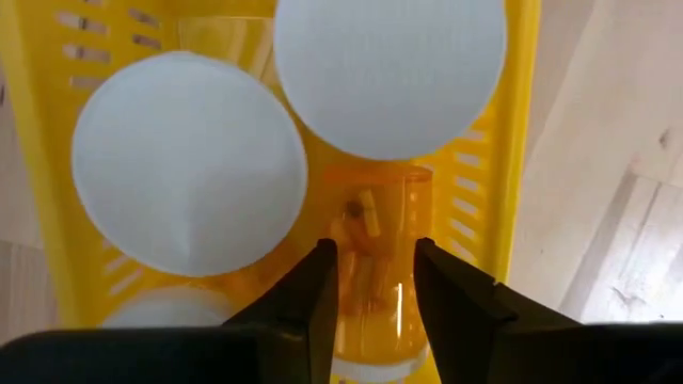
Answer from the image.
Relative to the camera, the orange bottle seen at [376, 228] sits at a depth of 10 centimeters.
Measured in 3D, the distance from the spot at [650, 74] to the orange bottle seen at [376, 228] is 13 centimeters.
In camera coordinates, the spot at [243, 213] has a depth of 7 centimeters.
